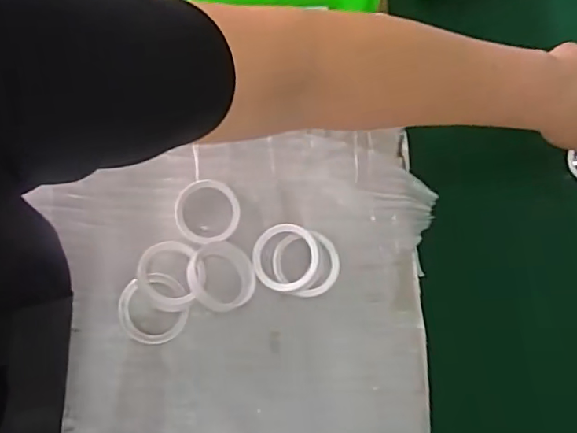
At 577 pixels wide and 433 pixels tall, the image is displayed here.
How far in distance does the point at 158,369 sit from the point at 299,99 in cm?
23.6

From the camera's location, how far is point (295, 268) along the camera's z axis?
0.415 metres

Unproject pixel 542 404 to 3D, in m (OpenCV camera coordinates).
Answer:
(0.345, 0.260, 0.771)

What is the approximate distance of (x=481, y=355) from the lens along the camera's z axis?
2.733 ft

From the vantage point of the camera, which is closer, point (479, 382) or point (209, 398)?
point (209, 398)

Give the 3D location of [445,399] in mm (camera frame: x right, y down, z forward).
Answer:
(229, 275, 815)

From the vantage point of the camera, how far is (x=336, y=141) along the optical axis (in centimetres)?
45.3

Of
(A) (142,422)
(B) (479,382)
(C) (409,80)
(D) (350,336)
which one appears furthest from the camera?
(B) (479,382)

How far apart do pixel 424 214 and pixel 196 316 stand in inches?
8.26

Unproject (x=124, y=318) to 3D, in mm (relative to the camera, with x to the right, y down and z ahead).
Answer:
(-129, 79, 385)

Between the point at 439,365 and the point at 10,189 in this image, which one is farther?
the point at 439,365

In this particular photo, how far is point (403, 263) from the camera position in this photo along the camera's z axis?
442 millimetres

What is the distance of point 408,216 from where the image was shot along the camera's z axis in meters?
0.448

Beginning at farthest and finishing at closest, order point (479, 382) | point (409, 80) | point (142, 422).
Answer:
point (479, 382)
point (142, 422)
point (409, 80)

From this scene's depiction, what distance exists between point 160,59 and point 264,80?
0.198 ft

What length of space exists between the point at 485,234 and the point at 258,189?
0.569 m

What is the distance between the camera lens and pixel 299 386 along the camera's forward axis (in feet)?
1.343

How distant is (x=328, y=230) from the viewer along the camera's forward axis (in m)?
0.437

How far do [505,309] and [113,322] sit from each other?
25.98 inches

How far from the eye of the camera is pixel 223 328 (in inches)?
16.09

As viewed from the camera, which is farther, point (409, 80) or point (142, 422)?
point (142, 422)

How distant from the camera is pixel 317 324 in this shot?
0.420 meters

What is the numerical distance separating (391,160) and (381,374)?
0.178m
